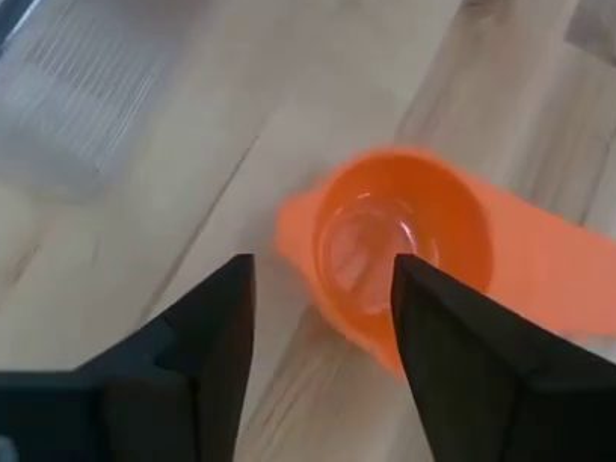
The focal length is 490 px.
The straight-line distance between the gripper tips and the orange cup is 6 cm.
